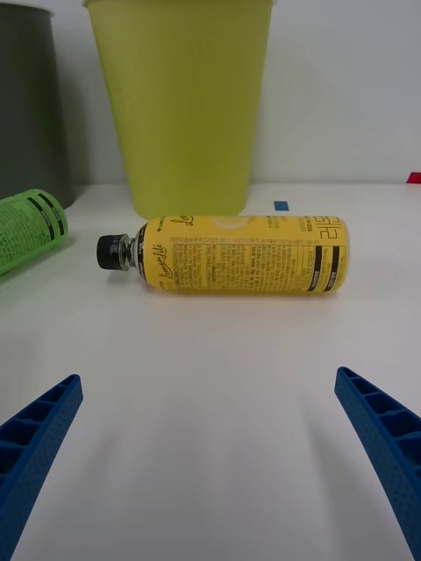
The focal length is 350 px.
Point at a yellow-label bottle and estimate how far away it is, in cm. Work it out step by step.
Position in the image: (186, 254)
Endpoints: (97, 254), (348, 254)
Apparent size = 348 - 97 = 251 px
Physical size ≈ 20.4 cm
Depth = focal length · physical size / apparent size = 350 · 20.4 / 251 = 28.4 cm
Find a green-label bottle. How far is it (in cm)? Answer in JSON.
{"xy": [26, 226], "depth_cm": 32.8}
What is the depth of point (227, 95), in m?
0.355
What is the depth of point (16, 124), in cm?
39.4
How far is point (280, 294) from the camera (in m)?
0.302
